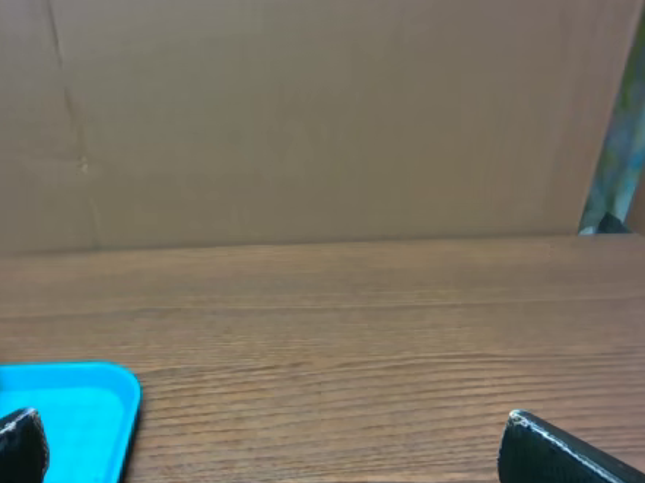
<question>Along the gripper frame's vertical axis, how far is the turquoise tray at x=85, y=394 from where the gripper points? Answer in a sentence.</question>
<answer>For the arm to point straight at the turquoise tray at x=85, y=394, its up/down shift in the gripper frame is 17.4 centimeters down.</answer>
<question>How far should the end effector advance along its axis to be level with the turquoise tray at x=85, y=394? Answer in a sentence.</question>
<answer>The axial distance from the jaws to the turquoise tray at x=85, y=394 is 21.6 centimeters.</answer>
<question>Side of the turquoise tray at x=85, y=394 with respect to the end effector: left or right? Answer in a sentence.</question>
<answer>The turquoise tray at x=85, y=394 lies to the gripper's left.</answer>
